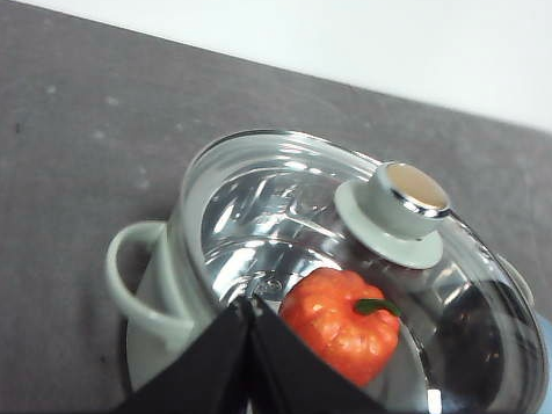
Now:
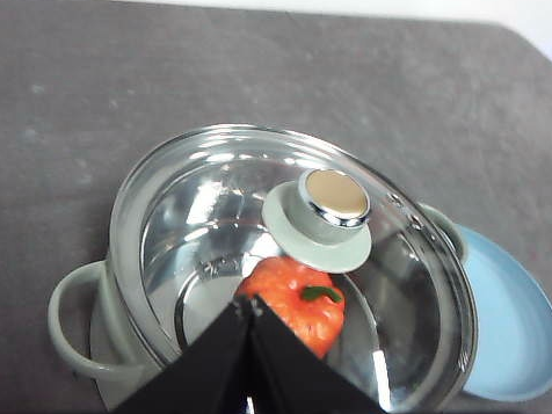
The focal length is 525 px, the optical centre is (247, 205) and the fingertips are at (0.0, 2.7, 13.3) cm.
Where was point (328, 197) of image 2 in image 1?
[409, 187]
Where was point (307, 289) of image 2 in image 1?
[363, 301]
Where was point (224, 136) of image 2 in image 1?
[297, 145]
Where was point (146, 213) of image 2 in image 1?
[213, 196]
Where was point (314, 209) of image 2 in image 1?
[394, 195]
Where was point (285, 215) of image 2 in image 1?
[359, 206]
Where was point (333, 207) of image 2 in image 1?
[413, 196]
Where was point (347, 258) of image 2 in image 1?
[417, 255]
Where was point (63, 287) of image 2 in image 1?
[122, 236]
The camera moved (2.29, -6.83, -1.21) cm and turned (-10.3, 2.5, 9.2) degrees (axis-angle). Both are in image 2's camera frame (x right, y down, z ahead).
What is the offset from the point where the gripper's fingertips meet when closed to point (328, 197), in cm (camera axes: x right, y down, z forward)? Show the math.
Match in image 1: (409, 187)
Lens distortion: small
Without the rotation = (409, 187) rotated by (10.3, -2.5, -9.2) degrees = (376, 68)
Disparity in y = 68 - 197 = -129 px
Pixels from centre = 68 - 205 = -137 px
Depth = (focal length · move down - pixels from centre · move ahead) / disparity = (525 · (-6.83) - (-137) · (-1.21)) / (-129) = (-3585.75 - 165.77) / (-129) = -3751.52 / (-129) = 29.1 cm
Right of the camera = (x - centre x) · depth / focal length = (328 - 247) · 29.1 / 525 = 4.5 cm
Down from the camera = (y - centre y) · depth / focal length = (197 - 205) · 29.1 / 525 = -0.4 cm
Offset = (right, down, depth) - fingertips = (4.5, -0.4, 29.1) - (0.0, 2.7, 13.3) = (4.5, -3.1, 15.8) cm
Between the fingers? no
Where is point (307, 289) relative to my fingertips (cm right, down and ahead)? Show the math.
Match in image 1: (363, 301)
Lens distortion: small
Without the rotation = (363, 301) rotated by (10.3, -2.5, -9.2) degrees = (344, 188)
Disparity in y = 188 - 289 = -101 px
Pixels from centre = 188 - 205 = -17 px
Depth = (focal length · move down - pixels from centre · move ahead) / disparity = (525 · (-6.83) - (-17) · (-1.21)) / (-101) = (-3585.75 - 20.57) / (-101) = -3606.32 / (-101) = 35.7 cm
Right of the camera = (x - centre x) · depth / focal length = (307 - 247) · 35.7 / 525 = 4.1 cm
Down from the camera = (y - centre y) · depth / focal length = (289 - 205) · 35.7 / 525 = 5.7 cm
Offset = (right, down, depth) - fingertips = (4.1, 5.7, 35.7) - (0.0, 2.7, 13.3) = (4.1, 3.0, 22.4) cm
Between the fingers? no
